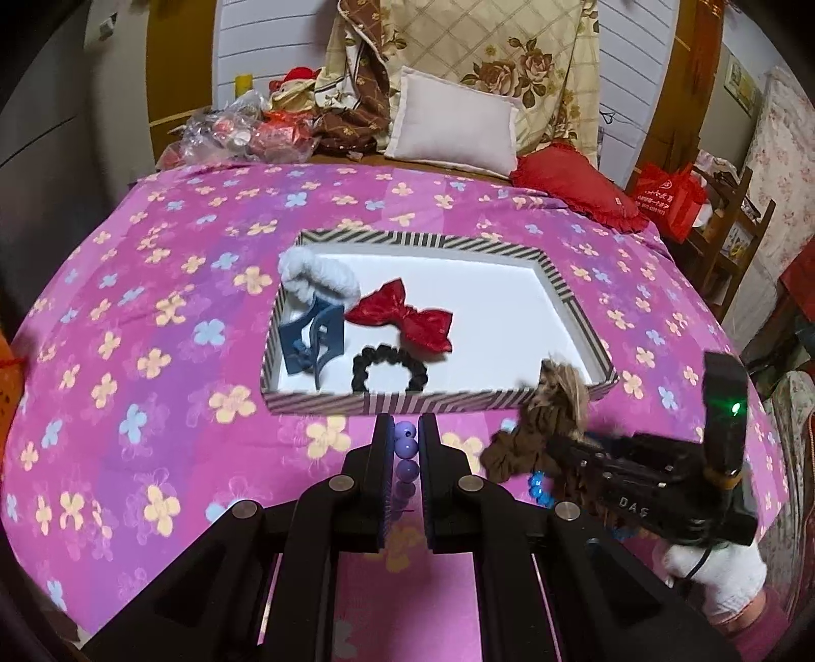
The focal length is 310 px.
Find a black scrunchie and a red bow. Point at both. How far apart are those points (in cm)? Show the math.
Black scrunchie: pixel (383, 352), depth ~ 27.5 cm
Red bow: pixel (426, 329), depth ~ 28.7 cm
Gap in the image plane ~ 4.3 cm
Depth gap = 28.7 - 27.5 = 1.2 cm
Straight-line distance = sqrt(gap in the image plane**2 + depth gap**2) = sqrt(4.3**2 + 1.2**2) = 4.5 cm
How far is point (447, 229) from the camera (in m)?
0.453
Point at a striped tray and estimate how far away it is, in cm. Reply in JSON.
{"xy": [278, 401], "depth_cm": 21.8}
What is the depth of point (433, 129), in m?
0.762
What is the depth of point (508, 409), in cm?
27.0
